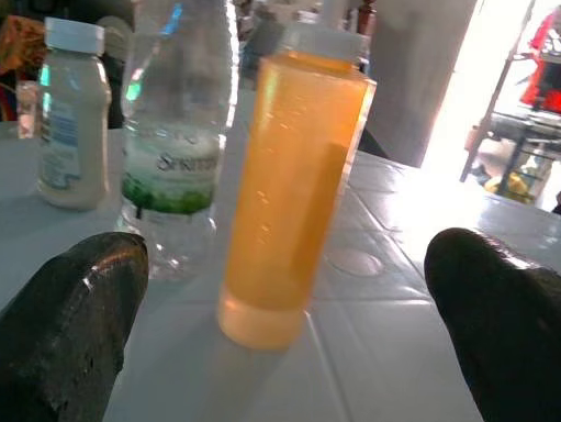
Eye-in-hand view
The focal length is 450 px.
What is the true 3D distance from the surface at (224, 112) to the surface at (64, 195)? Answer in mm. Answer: 166 mm or so.
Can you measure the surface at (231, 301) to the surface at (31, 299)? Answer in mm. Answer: Roughly 181 mm.
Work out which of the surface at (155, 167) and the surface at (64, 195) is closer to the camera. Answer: The surface at (155, 167), I think.
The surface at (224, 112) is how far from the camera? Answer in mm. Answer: That's 249 mm.
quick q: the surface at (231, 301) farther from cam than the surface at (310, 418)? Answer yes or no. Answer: Yes
